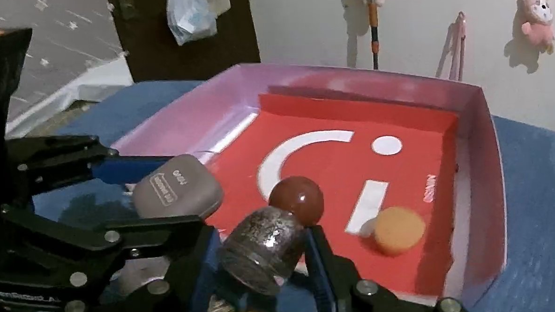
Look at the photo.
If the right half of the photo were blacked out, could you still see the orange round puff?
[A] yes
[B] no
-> B
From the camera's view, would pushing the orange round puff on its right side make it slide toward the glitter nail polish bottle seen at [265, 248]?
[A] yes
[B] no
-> A
